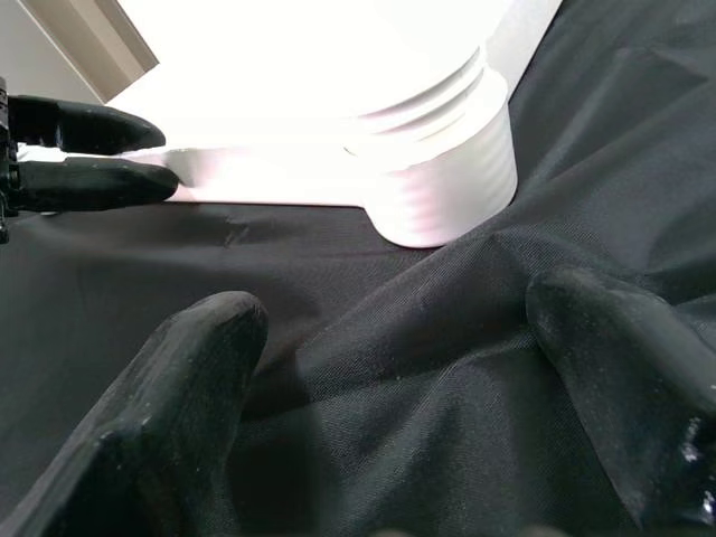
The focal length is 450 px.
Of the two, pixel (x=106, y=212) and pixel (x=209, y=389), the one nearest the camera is pixel (x=209, y=389).
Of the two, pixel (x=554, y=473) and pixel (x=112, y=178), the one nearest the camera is pixel (x=554, y=473).
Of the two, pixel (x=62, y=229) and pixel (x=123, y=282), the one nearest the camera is pixel (x=123, y=282).
